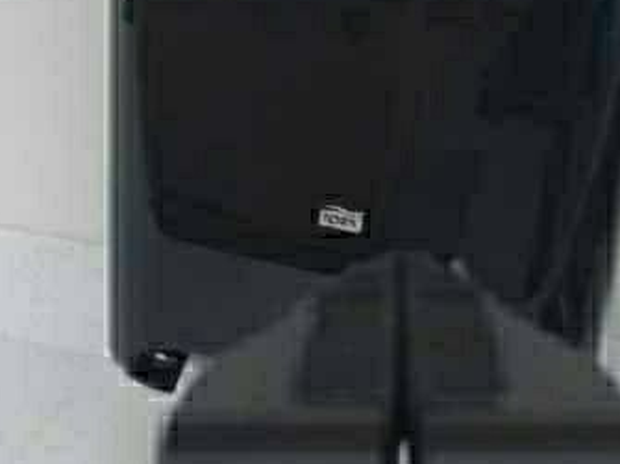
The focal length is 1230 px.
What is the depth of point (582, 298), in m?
0.68
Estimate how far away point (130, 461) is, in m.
0.81
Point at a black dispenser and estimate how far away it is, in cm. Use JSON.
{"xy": [384, 41], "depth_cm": 61.4}
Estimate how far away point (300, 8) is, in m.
0.61
